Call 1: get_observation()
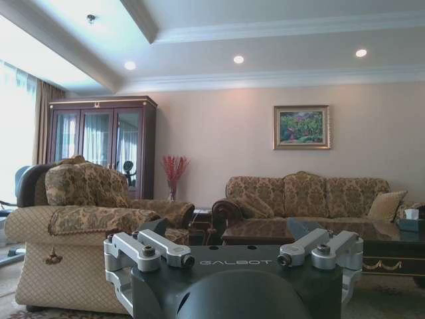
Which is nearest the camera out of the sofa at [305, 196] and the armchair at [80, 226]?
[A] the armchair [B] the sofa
[A]
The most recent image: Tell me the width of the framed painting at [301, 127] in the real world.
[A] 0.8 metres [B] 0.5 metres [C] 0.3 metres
[A]
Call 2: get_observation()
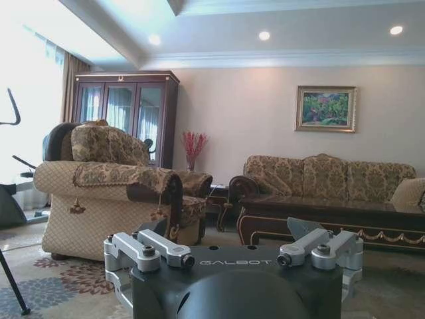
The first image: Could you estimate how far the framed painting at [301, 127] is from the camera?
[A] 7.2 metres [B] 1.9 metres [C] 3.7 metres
[C]
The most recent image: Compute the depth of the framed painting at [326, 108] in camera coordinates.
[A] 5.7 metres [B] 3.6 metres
[B]
